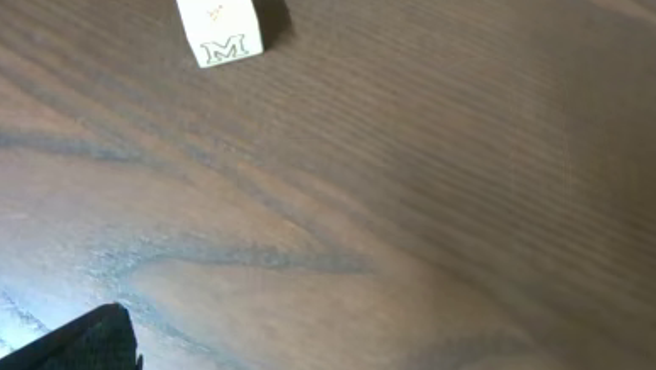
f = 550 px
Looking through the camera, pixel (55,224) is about 25 cm away.
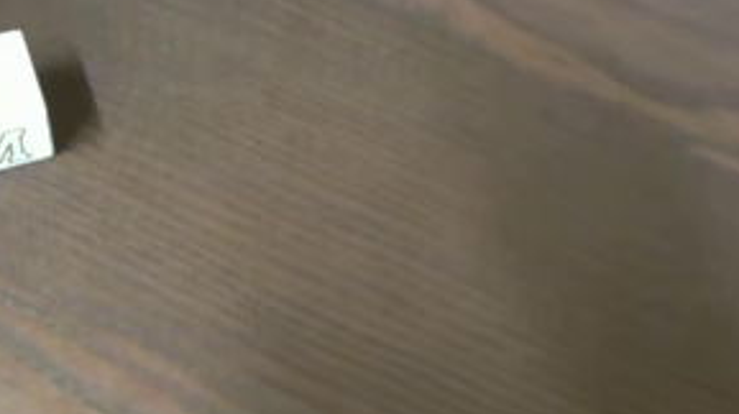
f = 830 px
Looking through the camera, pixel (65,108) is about 26 cm away.
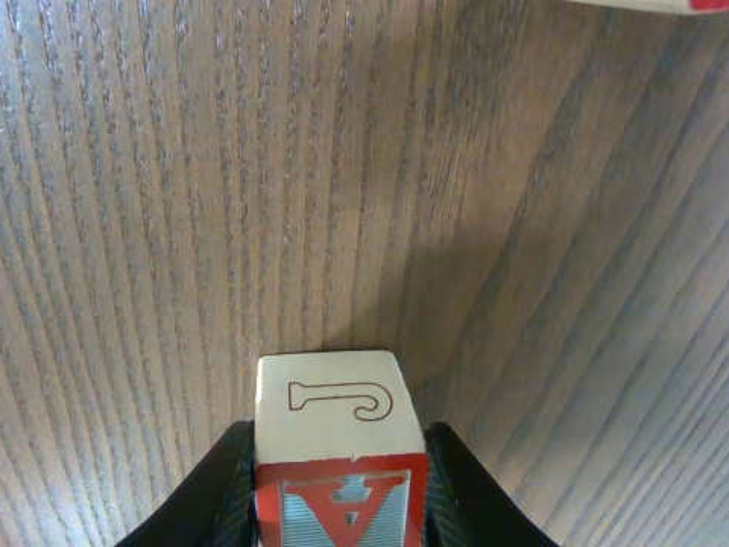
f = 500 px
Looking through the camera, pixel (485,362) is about 12 cm away.
